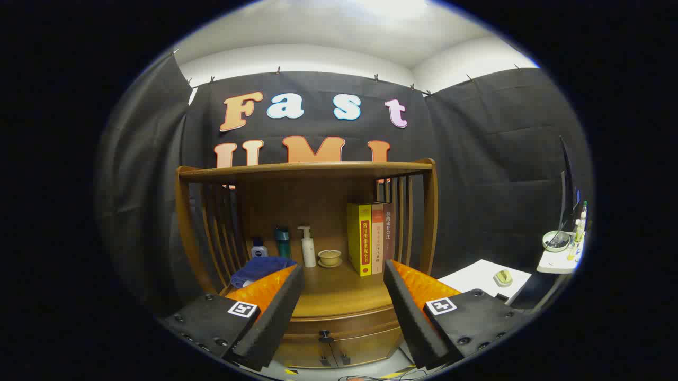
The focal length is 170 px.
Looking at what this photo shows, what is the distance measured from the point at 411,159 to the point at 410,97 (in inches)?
31.67

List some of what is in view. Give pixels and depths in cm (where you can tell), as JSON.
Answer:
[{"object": "small bowl", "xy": [329, 257], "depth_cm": 60.1}, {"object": "wooden cabinet", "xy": [318, 296], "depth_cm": 42.0}, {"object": "monitor", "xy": [568, 185]}, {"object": "white table", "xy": [476, 278], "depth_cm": 56.8}, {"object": "plain white ceiling", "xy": [339, 32]}]

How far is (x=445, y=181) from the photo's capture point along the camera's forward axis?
1293mm

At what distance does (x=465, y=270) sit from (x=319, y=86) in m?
1.748

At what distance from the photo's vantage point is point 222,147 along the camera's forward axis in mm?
898

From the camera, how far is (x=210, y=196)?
0.393 m

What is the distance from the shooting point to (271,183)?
644mm

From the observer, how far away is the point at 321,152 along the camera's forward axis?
3.603 ft

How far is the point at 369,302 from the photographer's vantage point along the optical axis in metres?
0.381

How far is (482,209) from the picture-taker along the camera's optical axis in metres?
1.031

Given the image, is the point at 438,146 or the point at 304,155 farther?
the point at 438,146

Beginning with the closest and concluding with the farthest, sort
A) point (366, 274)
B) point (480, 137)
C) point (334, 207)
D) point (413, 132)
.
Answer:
1. point (366, 274)
2. point (334, 207)
3. point (480, 137)
4. point (413, 132)

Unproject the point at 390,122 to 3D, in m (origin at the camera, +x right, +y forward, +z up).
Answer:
(0.377, 1.280, 0.713)

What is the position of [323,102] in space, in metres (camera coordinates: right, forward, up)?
(-0.155, 1.117, 0.815)

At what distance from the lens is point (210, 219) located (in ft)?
1.281

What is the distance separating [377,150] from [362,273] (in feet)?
3.267

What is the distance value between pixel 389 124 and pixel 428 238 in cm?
121.7

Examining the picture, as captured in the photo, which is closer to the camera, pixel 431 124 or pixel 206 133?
pixel 206 133
